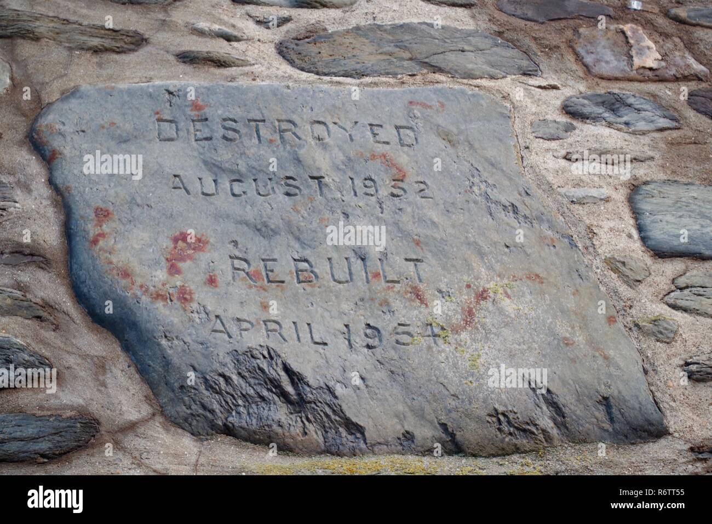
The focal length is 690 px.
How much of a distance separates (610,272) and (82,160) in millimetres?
1990

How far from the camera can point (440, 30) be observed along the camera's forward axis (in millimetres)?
3150

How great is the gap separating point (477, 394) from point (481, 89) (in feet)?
4.38

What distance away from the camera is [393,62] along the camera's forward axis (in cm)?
296

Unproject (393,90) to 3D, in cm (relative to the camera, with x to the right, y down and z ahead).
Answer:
(15, -69, 278)

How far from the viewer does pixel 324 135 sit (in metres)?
2.62

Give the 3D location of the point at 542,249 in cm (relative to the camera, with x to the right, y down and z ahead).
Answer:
(69, -5, 256)

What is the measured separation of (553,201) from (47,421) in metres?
1.95

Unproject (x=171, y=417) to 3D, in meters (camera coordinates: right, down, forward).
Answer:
(-0.59, 0.50, 2.20)

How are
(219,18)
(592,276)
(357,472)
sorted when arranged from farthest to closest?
(219,18) → (592,276) → (357,472)

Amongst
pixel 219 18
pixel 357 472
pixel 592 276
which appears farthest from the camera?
pixel 219 18

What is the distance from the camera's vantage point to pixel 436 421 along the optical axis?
2.22m

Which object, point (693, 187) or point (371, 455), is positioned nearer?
point (371, 455)

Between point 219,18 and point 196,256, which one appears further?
point 219,18

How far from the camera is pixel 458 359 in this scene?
7.54ft

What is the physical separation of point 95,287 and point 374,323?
0.94m

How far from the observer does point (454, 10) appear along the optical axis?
327 cm

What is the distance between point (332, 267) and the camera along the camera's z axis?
7.85ft

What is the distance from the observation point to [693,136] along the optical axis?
119 inches

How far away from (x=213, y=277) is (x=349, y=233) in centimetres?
50

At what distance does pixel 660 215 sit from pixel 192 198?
182cm

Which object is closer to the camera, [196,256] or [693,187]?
[196,256]

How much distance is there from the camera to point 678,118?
3076mm
